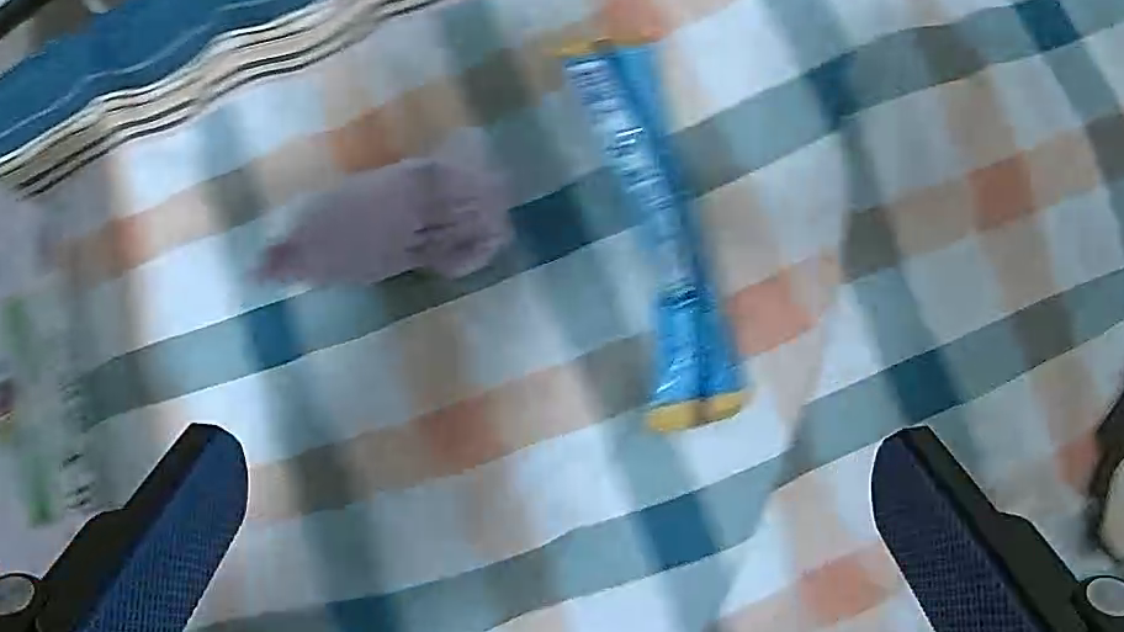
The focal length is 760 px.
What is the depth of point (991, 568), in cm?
7.0
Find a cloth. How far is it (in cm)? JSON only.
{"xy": [388, 223], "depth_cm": 31.6}
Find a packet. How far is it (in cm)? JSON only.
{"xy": [655, 227], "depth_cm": 31.5}
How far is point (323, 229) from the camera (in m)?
0.32
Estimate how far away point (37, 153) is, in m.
0.39
